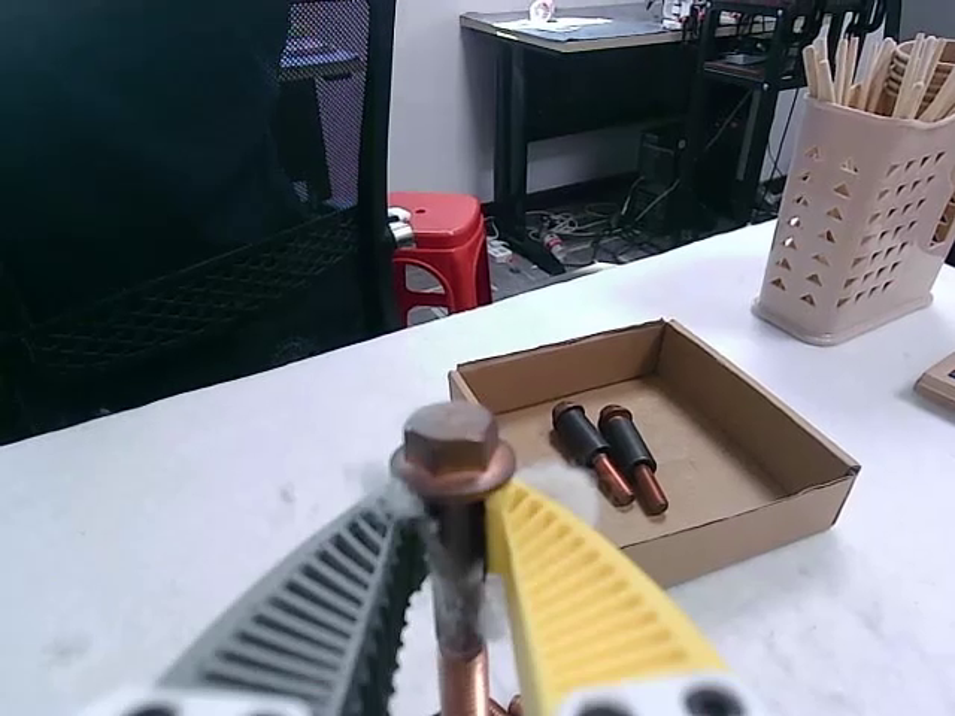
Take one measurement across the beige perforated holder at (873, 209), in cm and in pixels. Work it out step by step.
Physical span ≈ 15.3 cm
Edge pixels: (837, 341), (890, 119)
Apparent span = √((890 − 837)² + (341 − 119)²) = 228 px
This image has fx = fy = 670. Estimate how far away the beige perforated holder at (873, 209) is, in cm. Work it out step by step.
Depth = focal length × physical span / apparent span = 670 × 15.3 / 228 = 45.0 cm
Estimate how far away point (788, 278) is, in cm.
48.9
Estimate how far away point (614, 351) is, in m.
0.43
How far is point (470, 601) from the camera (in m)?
0.12
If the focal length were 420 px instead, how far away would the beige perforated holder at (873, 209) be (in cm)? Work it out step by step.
Depth = focal length × physical span / apparent span = 420 × 15.3 / 228 = 28.2 cm
